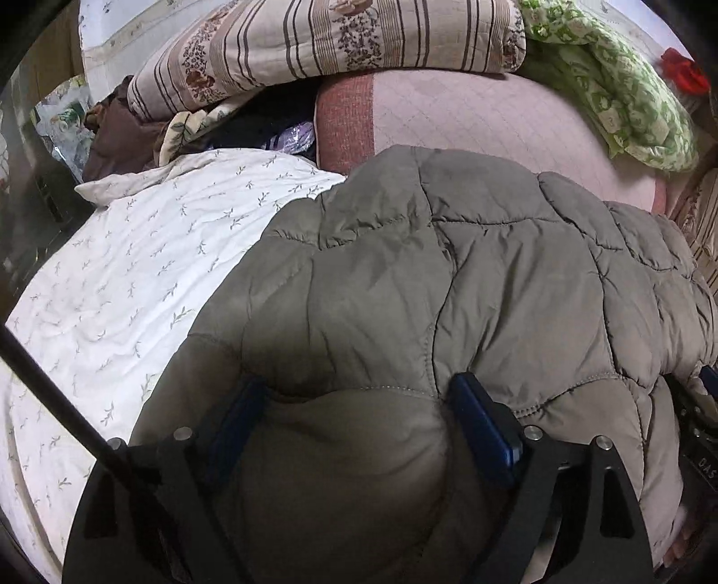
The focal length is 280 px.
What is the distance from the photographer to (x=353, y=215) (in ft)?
0.493

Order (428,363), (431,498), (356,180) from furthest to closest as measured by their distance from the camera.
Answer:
(356,180)
(428,363)
(431,498)

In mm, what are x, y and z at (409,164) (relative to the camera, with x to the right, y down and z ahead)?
(33, -87, 160)

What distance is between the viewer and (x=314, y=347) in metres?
0.117

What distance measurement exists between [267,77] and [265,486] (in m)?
0.515

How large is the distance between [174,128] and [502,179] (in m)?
0.515

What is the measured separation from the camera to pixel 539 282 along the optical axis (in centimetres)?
10.8

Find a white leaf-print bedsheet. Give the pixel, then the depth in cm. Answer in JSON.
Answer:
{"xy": [135, 279], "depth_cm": 25.9}

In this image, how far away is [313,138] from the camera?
1.453 feet

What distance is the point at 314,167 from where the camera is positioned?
422 millimetres

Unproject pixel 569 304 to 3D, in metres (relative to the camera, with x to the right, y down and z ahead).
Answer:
(0.098, 0.002, 0.100)

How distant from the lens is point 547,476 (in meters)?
0.046

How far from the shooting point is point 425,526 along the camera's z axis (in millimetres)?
75

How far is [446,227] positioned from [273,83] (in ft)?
1.454

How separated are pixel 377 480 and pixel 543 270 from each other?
0.385 feet

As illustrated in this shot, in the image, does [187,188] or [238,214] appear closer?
[238,214]

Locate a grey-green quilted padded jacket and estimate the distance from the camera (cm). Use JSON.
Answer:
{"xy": [471, 279], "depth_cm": 11.6}

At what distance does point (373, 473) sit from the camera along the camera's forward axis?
3.46 inches

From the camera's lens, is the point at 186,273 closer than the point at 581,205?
No
